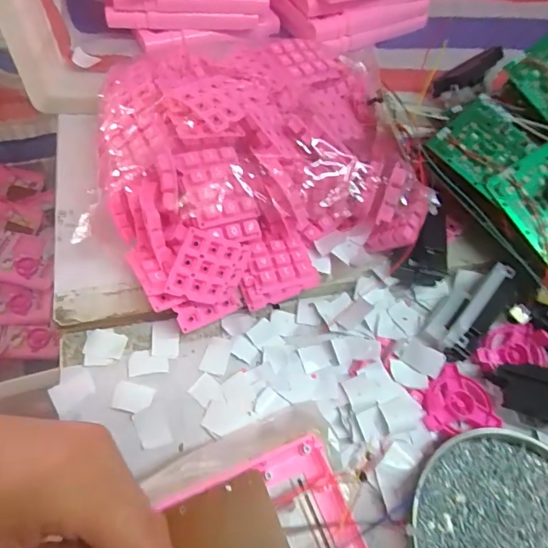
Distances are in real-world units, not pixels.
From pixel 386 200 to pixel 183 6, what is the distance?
31.0 centimetres

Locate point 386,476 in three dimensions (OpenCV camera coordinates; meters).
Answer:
(0.078, 0.141, 0.313)

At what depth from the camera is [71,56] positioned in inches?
18.43

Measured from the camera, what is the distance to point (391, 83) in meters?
0.511

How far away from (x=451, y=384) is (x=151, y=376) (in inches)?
8.97

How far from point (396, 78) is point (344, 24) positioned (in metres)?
0.083

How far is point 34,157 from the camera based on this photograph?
4.010 feet

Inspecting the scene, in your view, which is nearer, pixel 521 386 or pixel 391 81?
pixel 521 386

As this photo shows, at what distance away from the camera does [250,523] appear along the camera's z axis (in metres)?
0.263

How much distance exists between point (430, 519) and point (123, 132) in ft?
1.154

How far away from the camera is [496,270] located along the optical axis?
37.5cm

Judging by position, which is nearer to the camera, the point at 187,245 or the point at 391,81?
the point at 187,245

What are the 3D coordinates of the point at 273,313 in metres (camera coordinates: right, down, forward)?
(-0.001, 0.033, 0.367)

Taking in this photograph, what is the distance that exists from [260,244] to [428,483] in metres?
0.208

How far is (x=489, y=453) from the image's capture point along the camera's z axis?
0.323 metres

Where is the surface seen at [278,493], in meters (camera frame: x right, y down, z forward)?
(0.003, 0.136, 0.276)

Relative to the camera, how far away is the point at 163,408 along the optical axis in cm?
32.3

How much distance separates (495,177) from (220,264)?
0.780 ft

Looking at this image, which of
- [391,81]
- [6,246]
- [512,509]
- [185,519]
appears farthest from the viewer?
[6,246]

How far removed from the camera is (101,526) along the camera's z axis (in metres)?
0.170

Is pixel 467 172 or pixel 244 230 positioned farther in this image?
pixel 467 172

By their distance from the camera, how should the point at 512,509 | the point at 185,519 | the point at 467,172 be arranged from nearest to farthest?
1. the point at 185,519
2. the point at 512,509
3. the point at 467,172

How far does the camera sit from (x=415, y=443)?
319 mm
